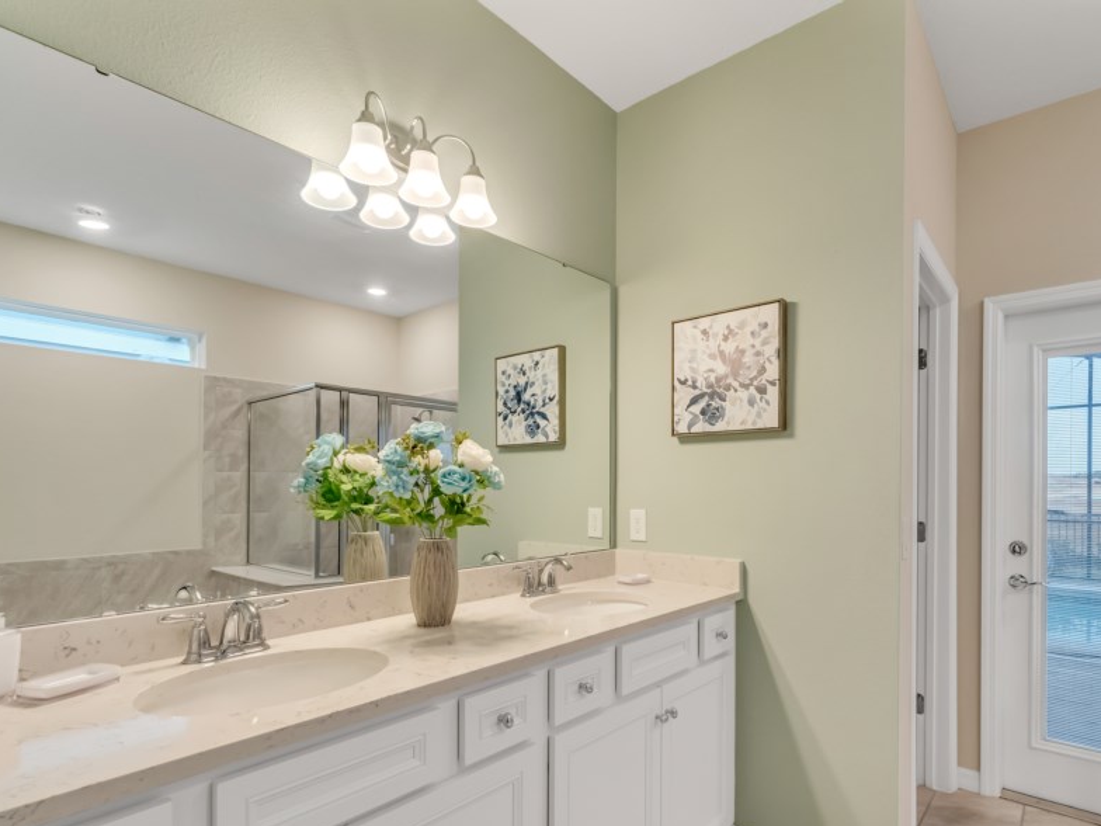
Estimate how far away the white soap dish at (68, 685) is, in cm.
101.3
